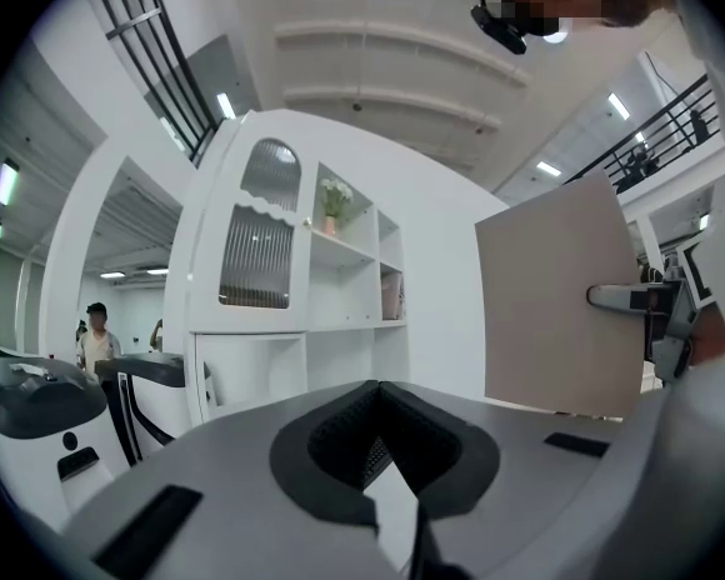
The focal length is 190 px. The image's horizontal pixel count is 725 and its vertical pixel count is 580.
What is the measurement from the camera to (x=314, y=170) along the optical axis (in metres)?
0.61

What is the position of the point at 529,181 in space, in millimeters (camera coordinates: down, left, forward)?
(-2921, -4401, 3544)

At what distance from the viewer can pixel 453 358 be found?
1.17m

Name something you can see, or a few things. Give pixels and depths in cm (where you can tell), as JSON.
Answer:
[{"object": "small plant", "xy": [336, 199], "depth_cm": 76.2}, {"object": "box", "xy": [563, 296]}]

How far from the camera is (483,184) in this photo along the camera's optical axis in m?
4.03

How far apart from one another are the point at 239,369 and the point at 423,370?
4.019ft

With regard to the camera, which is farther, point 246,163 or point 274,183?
point 274,183

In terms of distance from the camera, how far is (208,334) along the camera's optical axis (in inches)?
13.33

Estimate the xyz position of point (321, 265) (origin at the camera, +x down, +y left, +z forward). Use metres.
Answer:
(-0.122, 0.204, 0.936)

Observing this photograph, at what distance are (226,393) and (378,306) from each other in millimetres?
1221

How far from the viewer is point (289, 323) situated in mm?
489

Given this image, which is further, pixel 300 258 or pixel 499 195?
pixel 499 195

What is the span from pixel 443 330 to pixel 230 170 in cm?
132.2

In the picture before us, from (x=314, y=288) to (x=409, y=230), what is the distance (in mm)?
823

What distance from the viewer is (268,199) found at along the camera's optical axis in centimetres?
47.2

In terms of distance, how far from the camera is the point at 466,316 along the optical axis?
1.28 metres

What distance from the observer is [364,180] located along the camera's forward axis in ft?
4.31
